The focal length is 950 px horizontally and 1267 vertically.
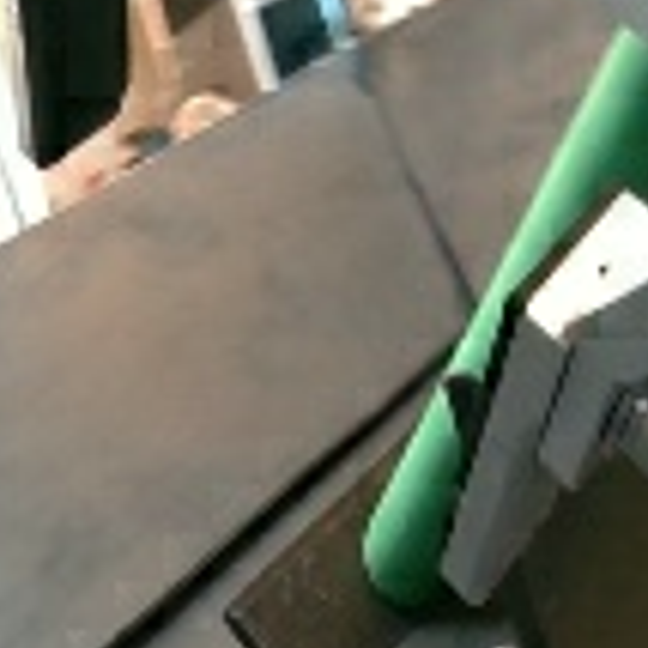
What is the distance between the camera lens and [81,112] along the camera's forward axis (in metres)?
0.163

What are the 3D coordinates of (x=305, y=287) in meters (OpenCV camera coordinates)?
(-0.012, -0.015, 0.556)

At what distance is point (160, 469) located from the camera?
44.3 centimetres

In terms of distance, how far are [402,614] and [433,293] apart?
0.307 meters

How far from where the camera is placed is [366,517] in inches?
11.99

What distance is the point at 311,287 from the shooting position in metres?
0.557

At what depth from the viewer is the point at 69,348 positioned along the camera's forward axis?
18.93 inches

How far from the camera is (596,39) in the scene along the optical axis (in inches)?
22.20

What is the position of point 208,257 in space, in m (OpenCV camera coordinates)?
(-0.067, -0.028, 0.553)

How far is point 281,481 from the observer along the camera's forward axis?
18.00 inches

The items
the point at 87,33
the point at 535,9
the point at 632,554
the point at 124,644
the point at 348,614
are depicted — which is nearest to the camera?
the point at 87,33

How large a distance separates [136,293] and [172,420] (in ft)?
0.253

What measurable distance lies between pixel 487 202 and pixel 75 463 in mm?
281

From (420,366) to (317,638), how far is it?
0.274 metres

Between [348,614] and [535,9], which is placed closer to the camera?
[348,614]

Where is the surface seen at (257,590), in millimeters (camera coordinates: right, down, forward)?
(-20, 59, 276)

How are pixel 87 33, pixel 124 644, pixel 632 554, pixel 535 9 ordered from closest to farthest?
pixel 87 33 → pixel 632 554 → pixel 124 644 → pixel 535 9

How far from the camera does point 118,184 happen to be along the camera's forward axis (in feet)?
1.897

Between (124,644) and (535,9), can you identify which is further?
(535,9)

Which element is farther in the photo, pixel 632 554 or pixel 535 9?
pixel 535 9

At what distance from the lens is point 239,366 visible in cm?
50.1

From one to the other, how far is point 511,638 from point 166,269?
326 mm

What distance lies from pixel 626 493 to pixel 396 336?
1.053 feet
